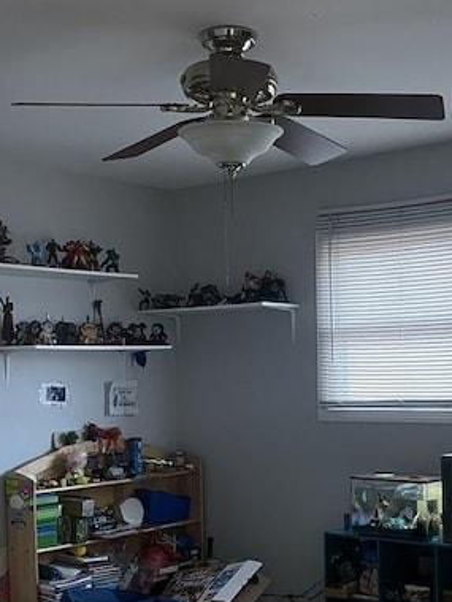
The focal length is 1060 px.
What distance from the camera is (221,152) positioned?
11.2ft

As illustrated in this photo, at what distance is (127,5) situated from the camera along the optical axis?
3295 mm

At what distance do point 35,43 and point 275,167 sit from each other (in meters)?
2.23

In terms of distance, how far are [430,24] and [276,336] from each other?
2.64 m

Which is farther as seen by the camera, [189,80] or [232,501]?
[232,501]

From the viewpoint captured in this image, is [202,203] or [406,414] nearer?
[406,414]

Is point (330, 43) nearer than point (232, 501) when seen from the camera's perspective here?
Yes

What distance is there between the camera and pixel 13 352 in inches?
214

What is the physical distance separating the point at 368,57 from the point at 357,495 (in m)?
2.25

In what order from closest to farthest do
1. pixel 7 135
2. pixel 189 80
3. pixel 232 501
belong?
pixel 189 80
pixel 7 135
pixel 232 501

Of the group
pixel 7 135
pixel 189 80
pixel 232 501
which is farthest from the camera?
pixel 232 501

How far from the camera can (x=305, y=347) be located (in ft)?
18.7

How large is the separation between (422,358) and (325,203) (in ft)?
3.26

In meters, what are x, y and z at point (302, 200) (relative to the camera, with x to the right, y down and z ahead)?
(0.41, -0.53, 5.74)

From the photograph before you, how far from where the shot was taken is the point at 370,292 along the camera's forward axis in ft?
17.9

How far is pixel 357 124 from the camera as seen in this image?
15.5ft

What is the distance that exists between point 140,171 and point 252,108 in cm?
251

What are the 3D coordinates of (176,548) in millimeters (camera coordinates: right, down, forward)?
(-280, 1394, 5857)

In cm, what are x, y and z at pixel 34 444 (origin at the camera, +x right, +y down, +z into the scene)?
(-99, 75, 549)

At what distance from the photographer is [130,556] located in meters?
5.72

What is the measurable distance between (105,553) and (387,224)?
2.29 m

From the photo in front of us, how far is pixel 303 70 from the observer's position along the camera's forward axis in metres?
3.95

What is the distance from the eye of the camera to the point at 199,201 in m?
6.23
